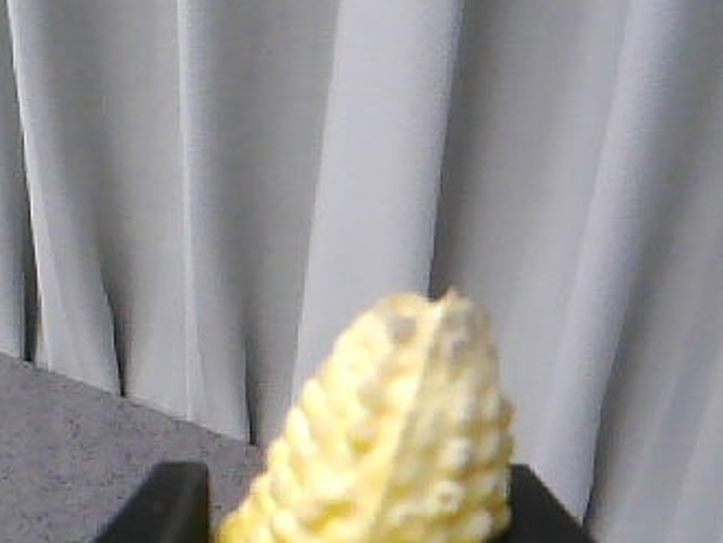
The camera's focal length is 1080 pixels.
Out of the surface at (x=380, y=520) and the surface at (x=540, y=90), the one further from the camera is the surface at (x=540, y=90).
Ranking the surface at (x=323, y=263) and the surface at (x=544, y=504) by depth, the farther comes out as the surface at (x=323, y=263).
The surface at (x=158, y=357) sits 82.8 centimetres from the camera.
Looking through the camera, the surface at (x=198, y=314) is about 75.0 centimetres away.
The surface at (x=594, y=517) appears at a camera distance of 71.5 centimetres.
